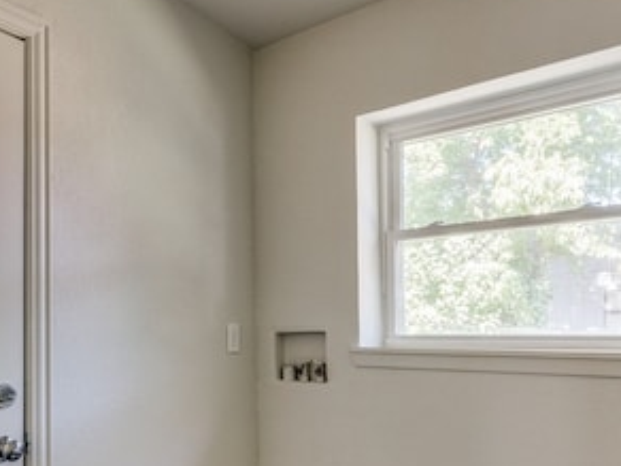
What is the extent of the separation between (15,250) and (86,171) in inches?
13.6

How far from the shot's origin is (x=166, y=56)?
2.12 m

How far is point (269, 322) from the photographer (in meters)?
2.36

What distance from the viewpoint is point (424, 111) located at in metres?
2.24

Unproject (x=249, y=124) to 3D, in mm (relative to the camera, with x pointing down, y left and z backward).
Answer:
(-437, 270, -2503)

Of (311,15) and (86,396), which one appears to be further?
(311,15)

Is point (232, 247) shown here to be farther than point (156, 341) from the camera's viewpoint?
Yes

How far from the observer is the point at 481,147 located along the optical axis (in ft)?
7.18

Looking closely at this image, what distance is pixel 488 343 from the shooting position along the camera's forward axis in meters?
2.03

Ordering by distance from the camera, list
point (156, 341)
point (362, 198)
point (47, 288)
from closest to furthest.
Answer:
point (47, 288) < point (156, 341) < point (362, 198)

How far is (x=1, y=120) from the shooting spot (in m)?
1.52

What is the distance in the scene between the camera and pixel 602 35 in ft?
6.21

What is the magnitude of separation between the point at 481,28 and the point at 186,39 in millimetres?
1010

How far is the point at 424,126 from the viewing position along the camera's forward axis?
2296 mm

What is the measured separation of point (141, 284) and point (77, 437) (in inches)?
21.2

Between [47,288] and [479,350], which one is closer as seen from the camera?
[47,288]

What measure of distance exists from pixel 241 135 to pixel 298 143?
0.24 metres

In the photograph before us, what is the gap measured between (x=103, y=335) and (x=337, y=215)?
0.99 m

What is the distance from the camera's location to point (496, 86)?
6.78ft

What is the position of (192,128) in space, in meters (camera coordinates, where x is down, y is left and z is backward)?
(-0.38, 0.45, -2.20)

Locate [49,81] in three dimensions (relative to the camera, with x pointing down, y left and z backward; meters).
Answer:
(-0.43, 0.76, -1.66)

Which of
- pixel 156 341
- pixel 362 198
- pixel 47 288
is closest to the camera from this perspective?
pixel 47 288

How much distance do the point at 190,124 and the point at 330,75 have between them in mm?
572
